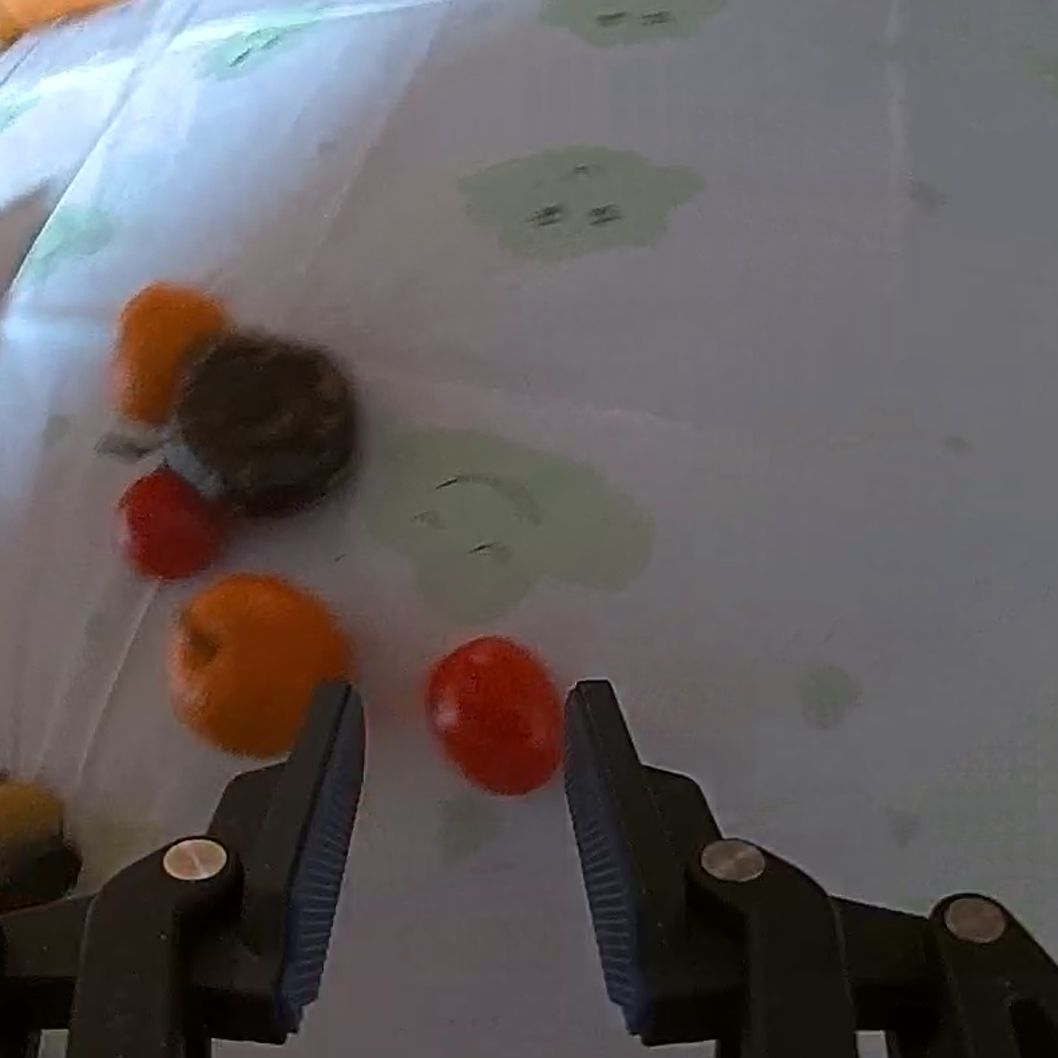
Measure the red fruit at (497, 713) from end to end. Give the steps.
True size ≈ 3.1 cm
Edge pixels: (463, 644), (534, 788)
Size in pixels = √((534 − 463)² + (788 − 644)²) = 161 px
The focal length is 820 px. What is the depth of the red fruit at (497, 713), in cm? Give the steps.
Distance = focal length × true size / size in pixels = 820 × 3.1 / 161 = 15.8 cm
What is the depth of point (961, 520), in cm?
14.9
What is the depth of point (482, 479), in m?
0.192
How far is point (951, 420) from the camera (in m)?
0.158
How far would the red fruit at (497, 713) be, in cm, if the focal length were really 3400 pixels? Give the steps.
Distance = focal length × true size / size in pixels = 3400 × 3.1 / 161 = 65.5 cm
